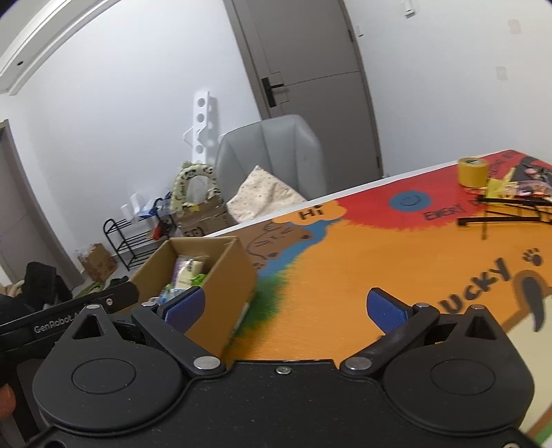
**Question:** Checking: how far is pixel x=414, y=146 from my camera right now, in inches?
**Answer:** 54.9 inches

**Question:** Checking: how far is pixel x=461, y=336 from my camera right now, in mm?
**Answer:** 62 millimeters

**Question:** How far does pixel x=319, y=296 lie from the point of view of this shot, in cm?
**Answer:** 35.4 centimeters

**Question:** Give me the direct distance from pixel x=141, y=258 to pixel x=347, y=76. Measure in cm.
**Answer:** 237.2 centimeters

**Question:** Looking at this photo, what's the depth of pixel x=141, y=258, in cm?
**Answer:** 217.5 centimeters

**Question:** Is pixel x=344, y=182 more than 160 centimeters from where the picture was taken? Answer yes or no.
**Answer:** Yes

